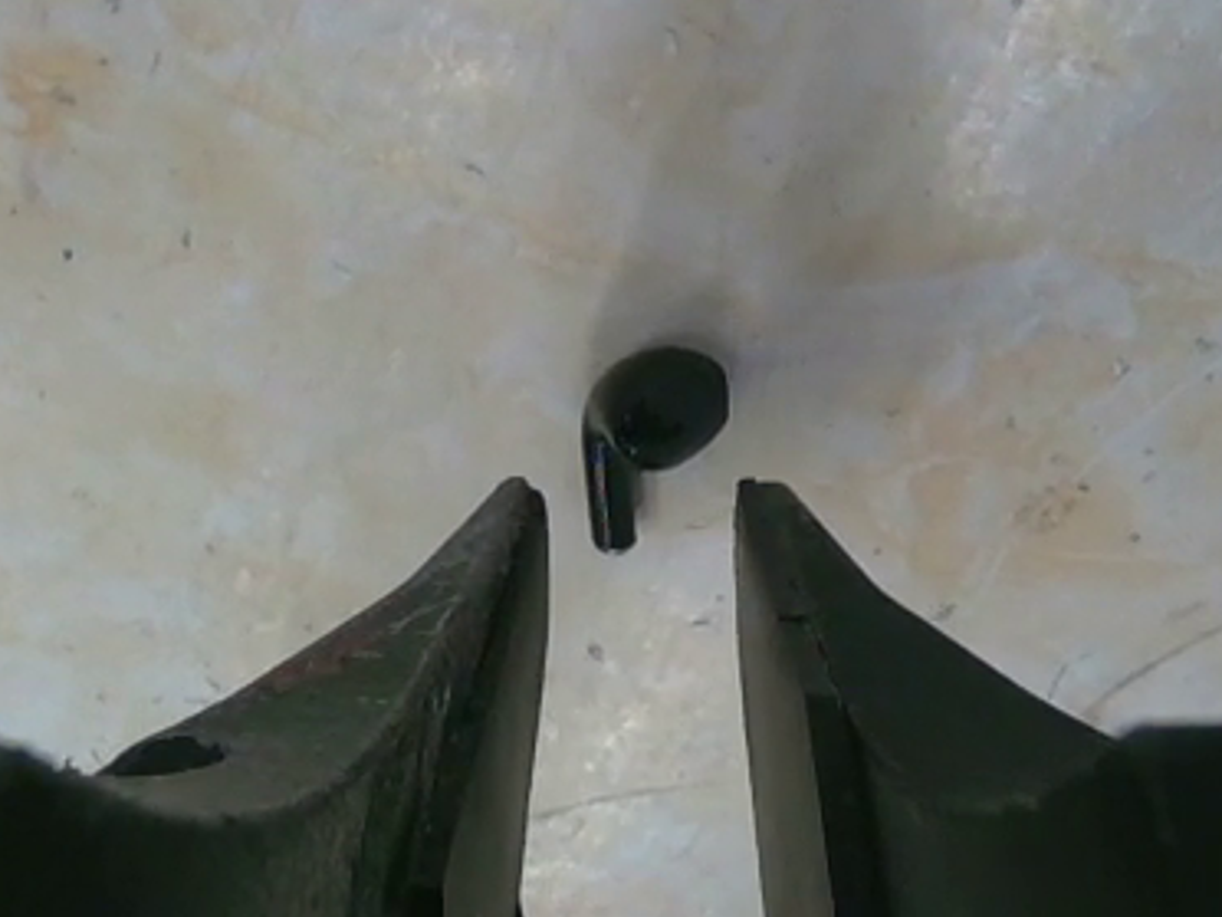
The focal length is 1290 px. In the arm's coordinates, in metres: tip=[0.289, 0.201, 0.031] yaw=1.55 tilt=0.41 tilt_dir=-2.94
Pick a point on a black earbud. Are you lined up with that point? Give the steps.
Black earbud: at (661, 402)
Spot straight below the gripper: (658, 446)
Offset right in the picture ≈ 0.000 m
Offset up in the picture ≈ 0.006 m
Picture right, in the arm's axes = (cos(yaw), sin(yaw)) = (cos(1.55), sin(1.55)) = (0.021, 1.000)
Picture up, in the arm's axes = (-sin(yaw), cos(yaw)) = (-1.000, 0.021)
Move = offset right · picture right + offset up · picture up = 0.000 · (0.021, 1.000) + 0.006 · (-1.000, 0.021) = (-0.006, 0.000) m
Target = tip + move = (0.289, 0.201) + (-0.006, 0.000) = (0.283, 0.201) m
Distance to move = √((-0.006)² + 0.000²) = 0.006 m
Lined up (within 0.02 m)? 0.006 < 0.02, so yes
